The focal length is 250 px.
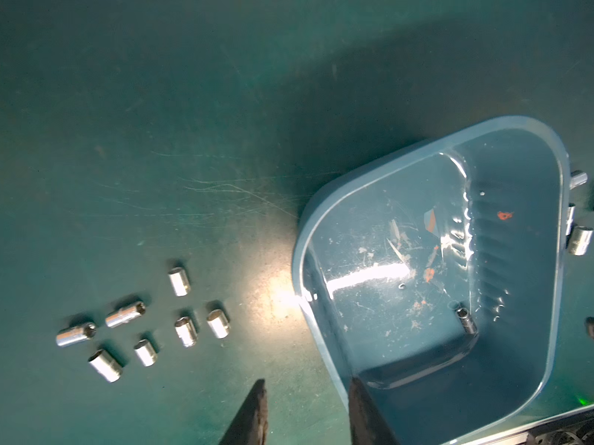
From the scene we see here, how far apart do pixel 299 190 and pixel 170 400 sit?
0.783 ft

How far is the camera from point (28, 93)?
156 millimetres

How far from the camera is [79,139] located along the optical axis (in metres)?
0.166

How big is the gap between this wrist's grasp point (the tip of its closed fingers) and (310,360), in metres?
0.177

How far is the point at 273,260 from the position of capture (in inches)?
8.16

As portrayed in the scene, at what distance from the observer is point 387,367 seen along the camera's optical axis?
0.862 feet

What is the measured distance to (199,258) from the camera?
0.201 metres

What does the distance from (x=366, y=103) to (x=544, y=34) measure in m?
0.129

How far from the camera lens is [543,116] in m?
0.184

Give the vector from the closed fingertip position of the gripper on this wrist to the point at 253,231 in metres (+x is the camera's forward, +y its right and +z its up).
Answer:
(0.103, -0.039, 0.046)

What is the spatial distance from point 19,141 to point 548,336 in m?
0.378

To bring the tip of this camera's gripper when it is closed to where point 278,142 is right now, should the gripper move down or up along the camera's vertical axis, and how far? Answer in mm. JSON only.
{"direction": "up", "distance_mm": 105}

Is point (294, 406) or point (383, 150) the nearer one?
point (383, 150)

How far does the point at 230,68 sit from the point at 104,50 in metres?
0.069

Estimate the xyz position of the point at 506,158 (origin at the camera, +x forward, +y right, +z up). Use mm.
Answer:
(162, 142, 40)

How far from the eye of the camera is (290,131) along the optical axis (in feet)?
0.569

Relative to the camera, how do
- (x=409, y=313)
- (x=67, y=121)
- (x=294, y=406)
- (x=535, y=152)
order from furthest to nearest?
1. (x=294, y=406)
2. (x=409, y=313)
3. (x=67, y=121)
4. (x=535, y=152)

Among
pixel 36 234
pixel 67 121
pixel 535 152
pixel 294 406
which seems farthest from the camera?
pixel 294 406

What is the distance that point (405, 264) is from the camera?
21.8 centimetres

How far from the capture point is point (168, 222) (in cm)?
18.9

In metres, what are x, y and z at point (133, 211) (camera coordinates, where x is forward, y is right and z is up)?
(0.184, -0.115, 0.007)

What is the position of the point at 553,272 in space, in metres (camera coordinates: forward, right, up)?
(0.154, 0.170, -0.031)

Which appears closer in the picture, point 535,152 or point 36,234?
point 535,152

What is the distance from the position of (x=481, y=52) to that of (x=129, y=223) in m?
0.270

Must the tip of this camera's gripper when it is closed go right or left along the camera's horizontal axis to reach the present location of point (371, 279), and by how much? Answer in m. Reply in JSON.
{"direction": "right", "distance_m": 0.063}

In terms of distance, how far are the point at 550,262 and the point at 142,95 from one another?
0.280 metres

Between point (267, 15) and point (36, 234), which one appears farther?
point (36, 234)
